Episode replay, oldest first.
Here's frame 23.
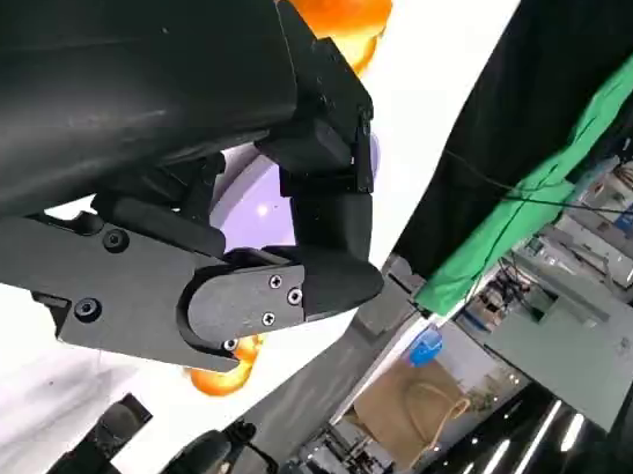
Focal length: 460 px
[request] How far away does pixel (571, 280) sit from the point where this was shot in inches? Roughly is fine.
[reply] 56
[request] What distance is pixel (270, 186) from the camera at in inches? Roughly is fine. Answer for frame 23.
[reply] 13
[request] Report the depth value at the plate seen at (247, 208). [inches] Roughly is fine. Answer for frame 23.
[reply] 13
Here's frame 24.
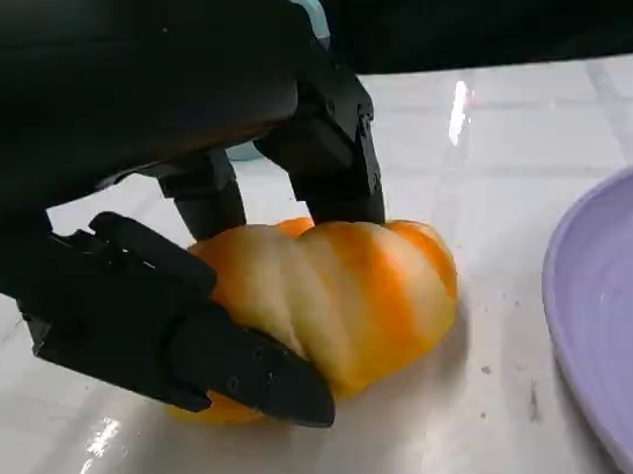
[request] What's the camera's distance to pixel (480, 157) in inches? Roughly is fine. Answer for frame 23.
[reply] 31
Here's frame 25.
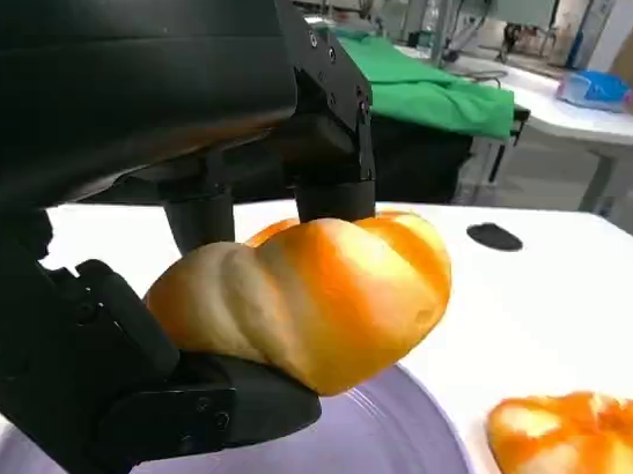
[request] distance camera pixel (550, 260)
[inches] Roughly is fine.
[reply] 18
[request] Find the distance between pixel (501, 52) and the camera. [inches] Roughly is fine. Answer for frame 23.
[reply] 27
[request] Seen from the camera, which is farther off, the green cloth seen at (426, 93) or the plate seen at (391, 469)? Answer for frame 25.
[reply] green cloth
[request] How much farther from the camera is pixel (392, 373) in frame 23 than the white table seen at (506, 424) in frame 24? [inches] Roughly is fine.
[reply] 49
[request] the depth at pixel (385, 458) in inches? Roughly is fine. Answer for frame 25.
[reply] 9
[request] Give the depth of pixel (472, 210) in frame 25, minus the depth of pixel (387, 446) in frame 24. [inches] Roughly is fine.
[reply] 16
